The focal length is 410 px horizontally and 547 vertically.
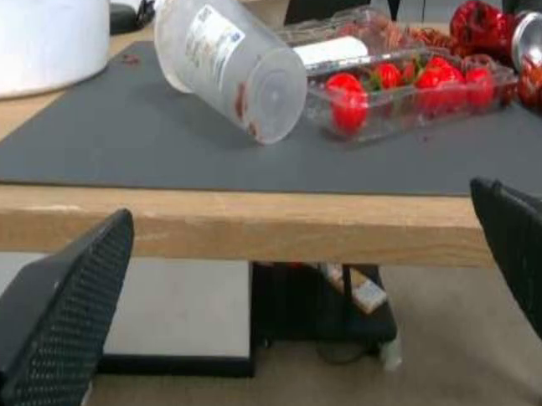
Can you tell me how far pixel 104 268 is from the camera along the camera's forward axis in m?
0.10

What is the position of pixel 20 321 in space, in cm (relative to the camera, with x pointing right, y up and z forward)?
(-4.6, -1.6, 7.4)

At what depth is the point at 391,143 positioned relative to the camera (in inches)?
12.35

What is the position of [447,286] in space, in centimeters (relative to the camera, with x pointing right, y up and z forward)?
(64.3, -22.8, 150.4)

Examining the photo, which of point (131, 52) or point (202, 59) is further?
point (131, 52)

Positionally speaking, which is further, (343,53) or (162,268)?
(162,268)

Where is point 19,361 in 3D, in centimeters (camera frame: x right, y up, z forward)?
(-4.2, -2.0, 6.8)

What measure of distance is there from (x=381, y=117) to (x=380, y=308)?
1.02 metres

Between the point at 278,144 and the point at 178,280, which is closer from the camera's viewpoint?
the point at 278,144

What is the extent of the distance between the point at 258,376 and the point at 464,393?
565 mm

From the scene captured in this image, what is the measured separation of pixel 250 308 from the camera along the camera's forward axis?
3.707 ft

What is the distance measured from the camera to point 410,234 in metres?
0.23

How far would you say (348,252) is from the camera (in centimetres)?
23.4

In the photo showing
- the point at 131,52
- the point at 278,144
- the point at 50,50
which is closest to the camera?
the point at 278,144

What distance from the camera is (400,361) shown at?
1.21 metres

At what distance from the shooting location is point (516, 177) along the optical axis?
275 mm

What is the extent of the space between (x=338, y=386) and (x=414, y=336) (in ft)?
1.01

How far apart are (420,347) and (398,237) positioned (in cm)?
113.6

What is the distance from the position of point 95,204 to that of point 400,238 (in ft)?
0.57

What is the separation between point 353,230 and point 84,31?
322 millimetres

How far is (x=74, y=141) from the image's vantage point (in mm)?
303

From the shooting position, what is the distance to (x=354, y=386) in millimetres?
1141

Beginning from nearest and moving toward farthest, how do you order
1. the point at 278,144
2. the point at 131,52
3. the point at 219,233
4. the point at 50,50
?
the point at 219,233 → the point at 278,144 → the point at 50,50 → the point at 131,52
